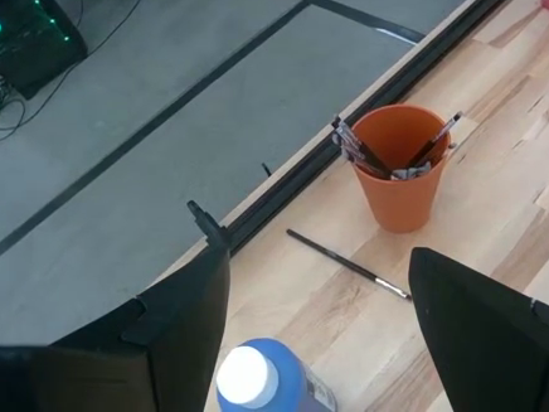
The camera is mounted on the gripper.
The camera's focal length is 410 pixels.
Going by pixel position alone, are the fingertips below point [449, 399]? no
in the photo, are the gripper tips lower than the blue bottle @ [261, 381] no
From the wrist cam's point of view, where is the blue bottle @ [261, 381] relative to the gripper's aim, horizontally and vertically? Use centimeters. left by 2.5, then down by 10.0
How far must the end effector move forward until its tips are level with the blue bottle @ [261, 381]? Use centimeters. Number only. 5.8
